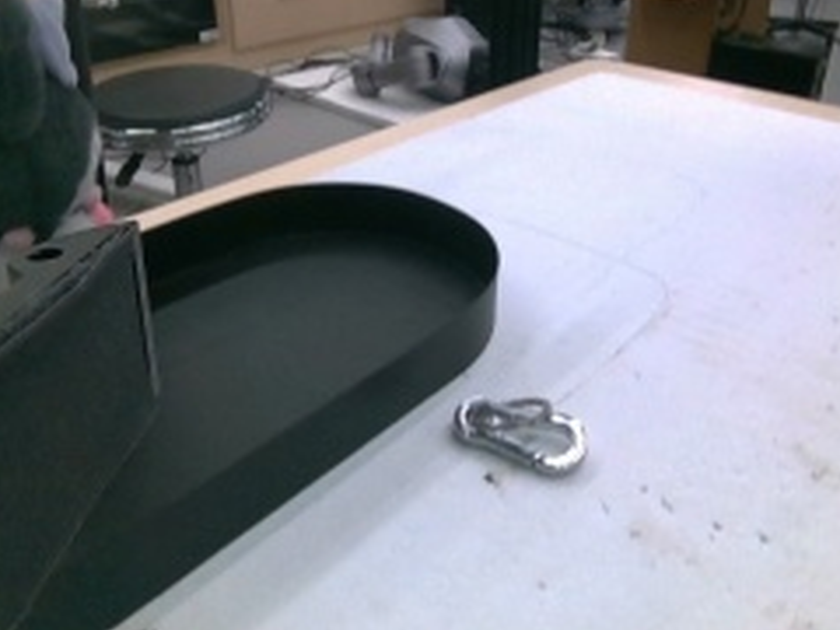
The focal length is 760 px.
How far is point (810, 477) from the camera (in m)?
0.262
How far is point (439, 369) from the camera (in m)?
0.297
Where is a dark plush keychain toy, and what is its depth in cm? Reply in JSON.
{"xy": [1, 117], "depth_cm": 22.8}
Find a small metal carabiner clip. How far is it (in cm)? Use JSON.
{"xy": [523, 432], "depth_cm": 27.3}
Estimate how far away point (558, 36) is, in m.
3.466
